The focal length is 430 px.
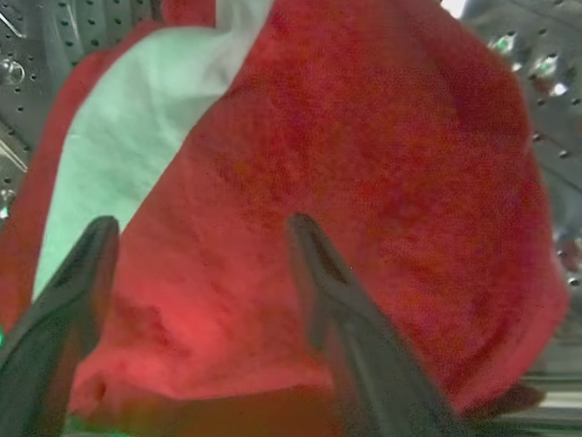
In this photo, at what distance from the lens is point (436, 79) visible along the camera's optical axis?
0.494ft

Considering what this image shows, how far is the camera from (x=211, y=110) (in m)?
0.153

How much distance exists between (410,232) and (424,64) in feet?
0.187

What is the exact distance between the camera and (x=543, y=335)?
0.151 m

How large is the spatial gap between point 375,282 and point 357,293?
2.23 inches

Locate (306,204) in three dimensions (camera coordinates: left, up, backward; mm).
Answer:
(-5, 5, -150)

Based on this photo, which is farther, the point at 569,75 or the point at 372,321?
the point at 569,75

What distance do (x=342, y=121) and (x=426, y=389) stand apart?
101 millimetres

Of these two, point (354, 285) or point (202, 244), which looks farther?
point (202, 244)

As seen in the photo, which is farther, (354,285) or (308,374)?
(308,374)

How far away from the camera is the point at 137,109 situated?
14.4 cm

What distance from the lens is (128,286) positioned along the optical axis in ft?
0.459

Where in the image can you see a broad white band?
[150, 92]

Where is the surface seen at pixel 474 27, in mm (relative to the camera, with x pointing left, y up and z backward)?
(-75, 80, -191)

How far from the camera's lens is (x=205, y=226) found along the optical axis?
0.146 m

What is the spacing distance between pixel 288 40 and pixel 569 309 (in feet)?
0.455

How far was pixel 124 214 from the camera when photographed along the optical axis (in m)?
0.141

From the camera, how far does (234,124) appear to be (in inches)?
6.03
